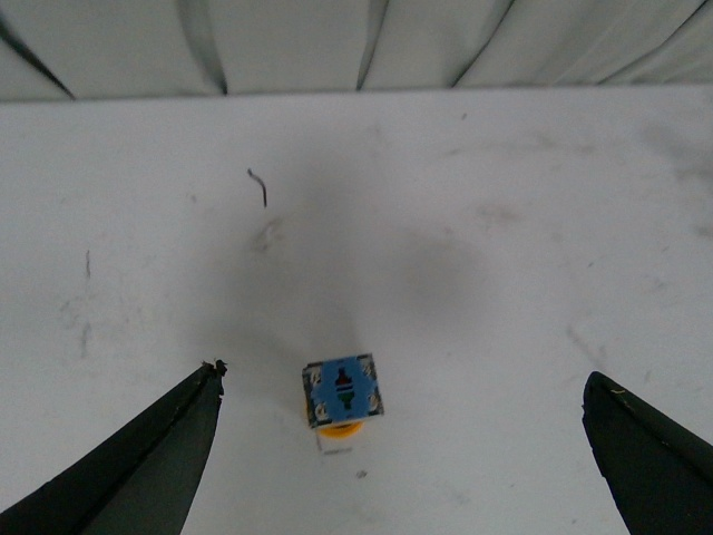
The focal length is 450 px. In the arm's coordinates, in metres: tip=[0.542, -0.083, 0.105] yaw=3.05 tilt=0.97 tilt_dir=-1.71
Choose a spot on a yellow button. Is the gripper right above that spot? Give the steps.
Yellow button: at (344, 396)
Spot straight below the gripper: (352, 428)
Offset right in the image ≈ -0.004 m
Offset up in the image ≈ 0.014 m
Image right, in the arm's axes = (cos(yaw), sin(yaw)) = (cos(3.05), sin(3.05)) = (-0.996, 0.091)
Image up, in the arm's axes = (-sin(yaw), cos(yaw)) = (-0.091, -0.996)
Move = offset right × image right + offset up × image up = -0.004 × (-0.996, 0.091) + 0.014 × (-0.091, -0.996) = (0.003, -0.014) m
New position = tip + move = (0.542, -0.083) + (0.003, -0.014) = (0.545, -0.097) m
Length of the move = √(0.003² + (-0.014)²) = 0.014 m
Lined up (within 0.02 m)? 0.014 < 0.02, so yes
